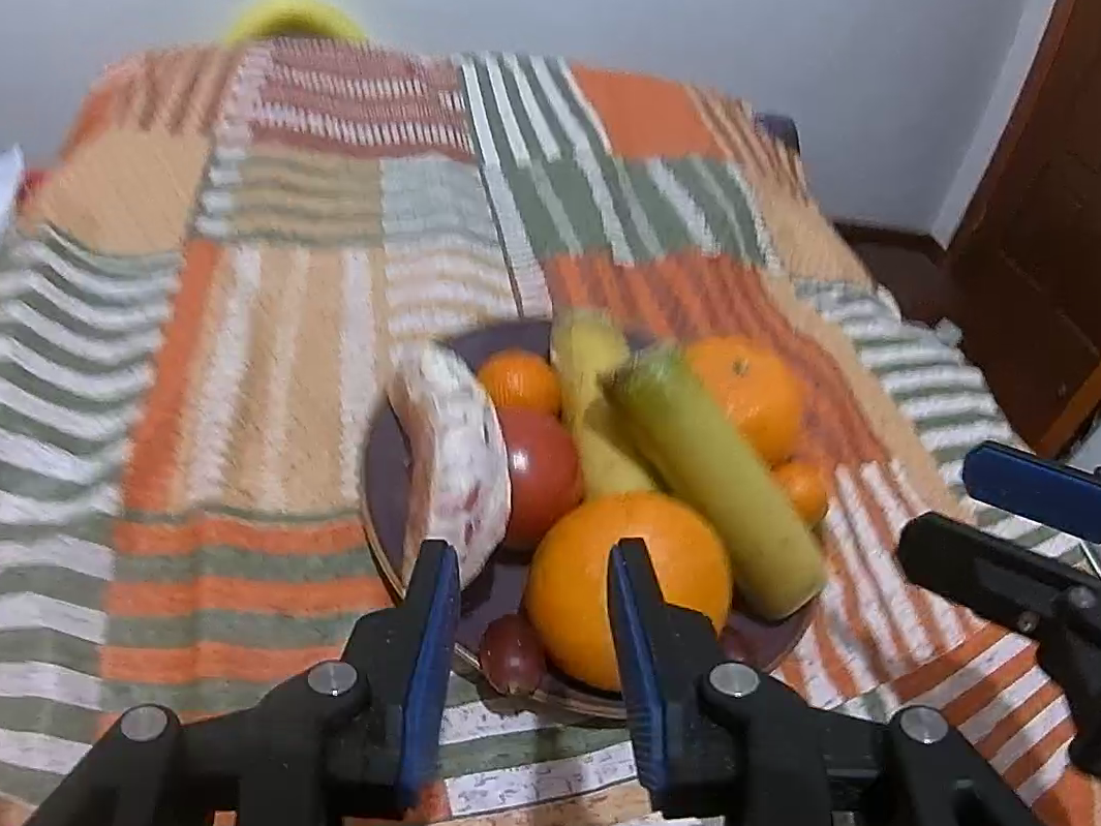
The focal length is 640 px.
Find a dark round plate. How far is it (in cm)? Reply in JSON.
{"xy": [497, 591], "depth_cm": 21.6}
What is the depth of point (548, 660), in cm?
19.1
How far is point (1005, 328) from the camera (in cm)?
166.9
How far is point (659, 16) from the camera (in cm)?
120.7
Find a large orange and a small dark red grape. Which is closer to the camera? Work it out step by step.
Large orange: pixel (751, 381), depth ≈ 25.1 cm
Small dark red grape: pixel (510, 652), depth ≈ 17.6 cm
Depths: 17.6 < 25.1
Answer: small dark red grape
